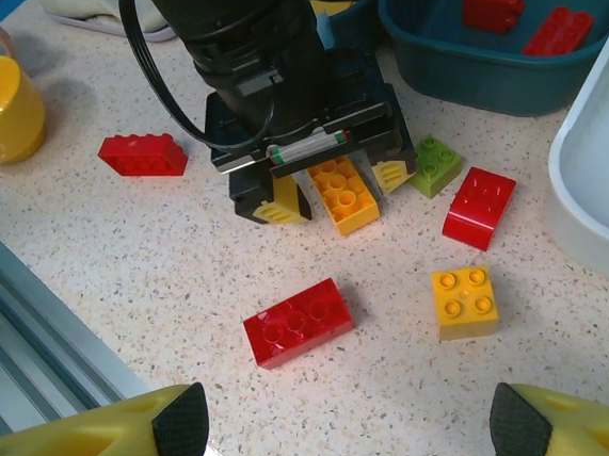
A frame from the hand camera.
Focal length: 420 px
**Question:** Quick one: tapping the yellow square lego located at [464, 304] to move it farther from the red lego located at [299, 322]. right or left side, as seen in the image?
**Answer:** left

**Question:** If you stood beside the camera facing the same way as the lens, which side is the yellow square lego located at [464, 304] on, left or right?
**Answer:** right

